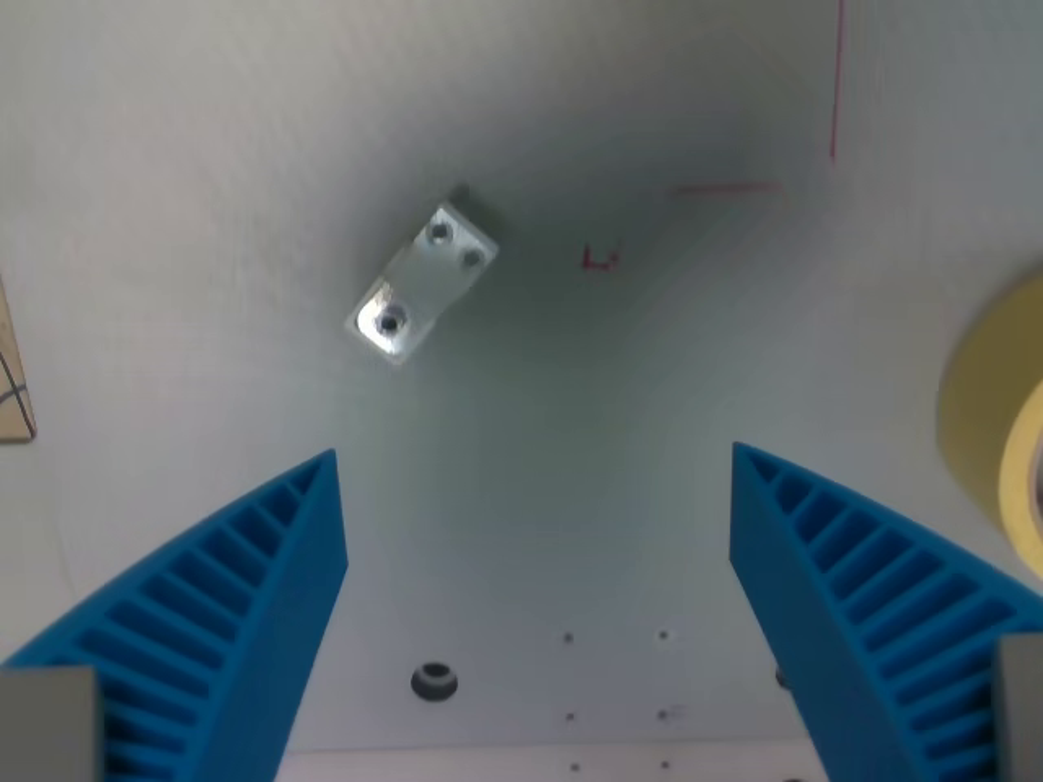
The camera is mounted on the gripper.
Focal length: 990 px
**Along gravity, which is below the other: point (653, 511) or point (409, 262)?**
Point (653, 511).

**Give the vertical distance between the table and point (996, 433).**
Around 41 millimetres.

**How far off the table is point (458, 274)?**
Around 27 millimetres.

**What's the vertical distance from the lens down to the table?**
Around 313 millimetres.

